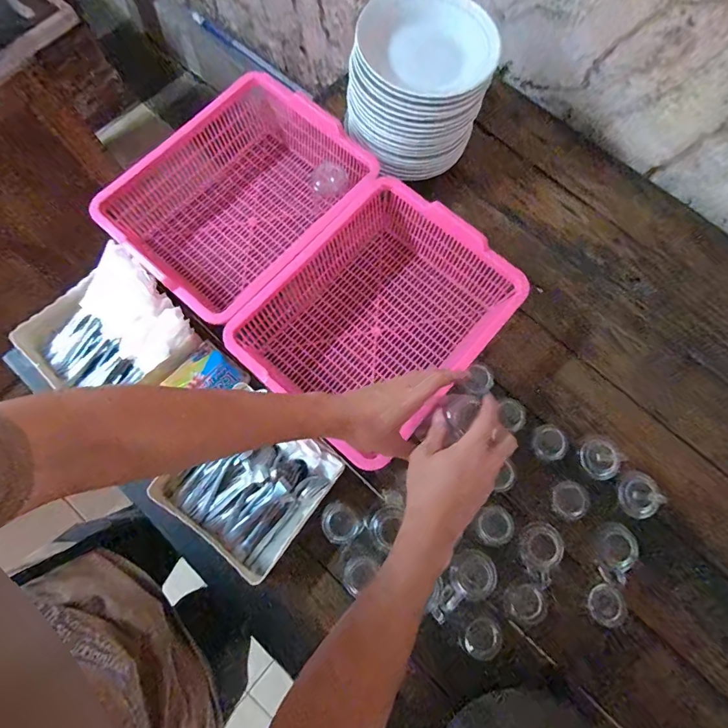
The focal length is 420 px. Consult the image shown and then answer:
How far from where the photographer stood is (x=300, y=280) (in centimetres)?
66.7

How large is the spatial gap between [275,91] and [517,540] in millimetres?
812

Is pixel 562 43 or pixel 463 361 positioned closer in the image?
pixel 463 361

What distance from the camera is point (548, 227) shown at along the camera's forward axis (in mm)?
790

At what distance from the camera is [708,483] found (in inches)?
27.70

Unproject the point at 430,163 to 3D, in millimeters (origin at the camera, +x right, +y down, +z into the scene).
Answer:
(119, -359, 744)

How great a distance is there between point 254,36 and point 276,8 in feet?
0.459

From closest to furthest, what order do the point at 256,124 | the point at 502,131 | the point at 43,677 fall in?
1. the point at 43,677
2. the point at 256,124
3. the point at 502,131

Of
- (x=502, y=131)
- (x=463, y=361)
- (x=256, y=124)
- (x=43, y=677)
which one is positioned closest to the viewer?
(x=43, y=677)

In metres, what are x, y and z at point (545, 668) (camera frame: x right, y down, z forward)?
(0.252, 0.424, 0.579)

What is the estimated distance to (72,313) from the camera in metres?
0.679

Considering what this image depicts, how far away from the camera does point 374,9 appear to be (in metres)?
0.668

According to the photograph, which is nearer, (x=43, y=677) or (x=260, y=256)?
(x=43, y=677)

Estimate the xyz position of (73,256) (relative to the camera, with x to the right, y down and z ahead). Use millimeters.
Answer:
(-754, -278, 1079)

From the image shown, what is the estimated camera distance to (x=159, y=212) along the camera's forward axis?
0.744 metres

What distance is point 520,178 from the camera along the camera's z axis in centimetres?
81.3

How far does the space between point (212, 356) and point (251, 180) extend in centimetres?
35.9

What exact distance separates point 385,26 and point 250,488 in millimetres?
759

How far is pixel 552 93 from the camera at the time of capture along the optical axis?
0.902 metres

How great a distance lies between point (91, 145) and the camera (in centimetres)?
165.0

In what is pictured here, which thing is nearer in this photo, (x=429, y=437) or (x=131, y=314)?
(x=429, y=437)

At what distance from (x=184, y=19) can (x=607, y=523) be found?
2107mm

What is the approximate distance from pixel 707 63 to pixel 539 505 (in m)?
0.763
